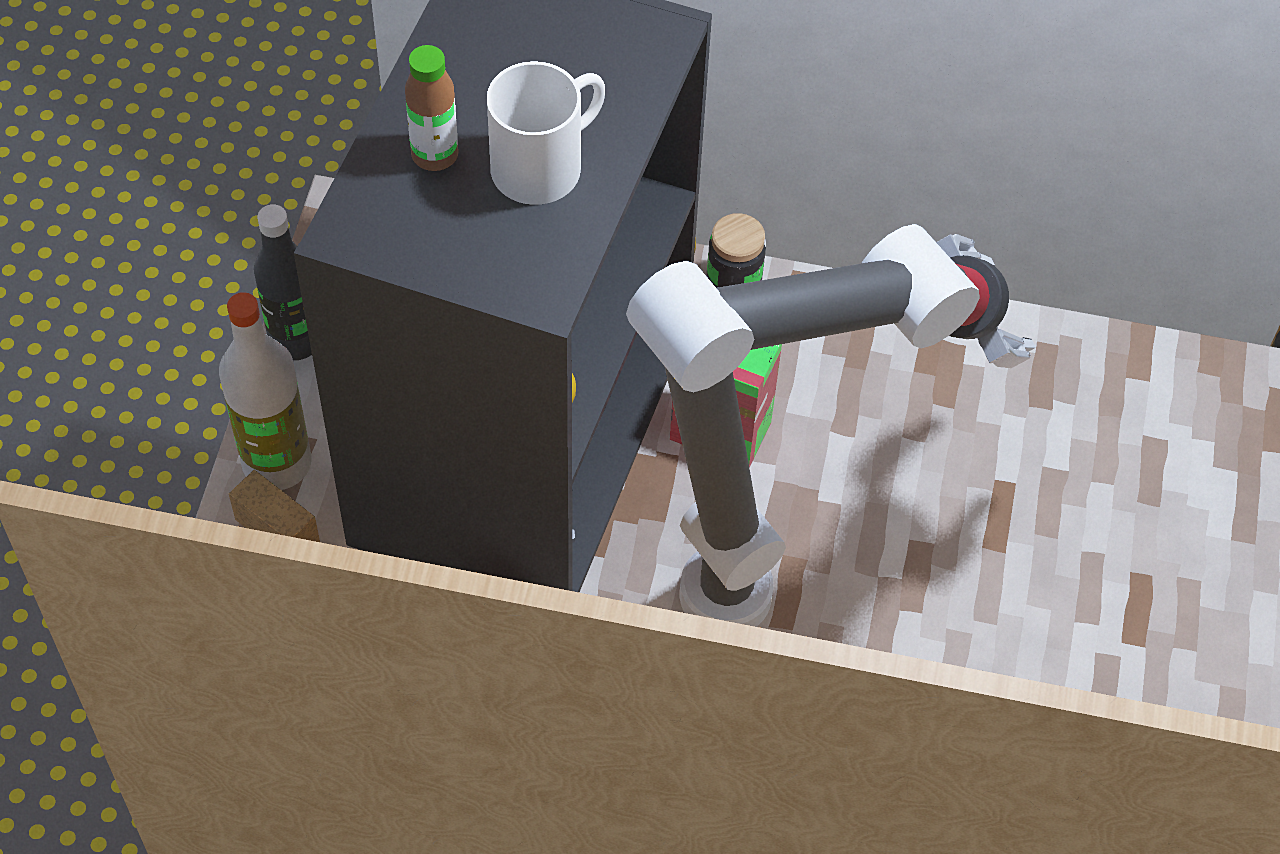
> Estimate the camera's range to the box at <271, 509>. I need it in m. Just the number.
2.43
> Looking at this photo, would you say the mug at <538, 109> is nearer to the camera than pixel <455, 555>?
yes
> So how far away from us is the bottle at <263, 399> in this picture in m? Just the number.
2.35
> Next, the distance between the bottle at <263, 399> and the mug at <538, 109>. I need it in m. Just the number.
0.48
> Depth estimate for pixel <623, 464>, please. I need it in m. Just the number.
2.52
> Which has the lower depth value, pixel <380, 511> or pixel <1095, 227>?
pixel <380, 511>
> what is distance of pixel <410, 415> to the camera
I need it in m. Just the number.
2.19
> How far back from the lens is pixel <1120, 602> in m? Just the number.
2.46
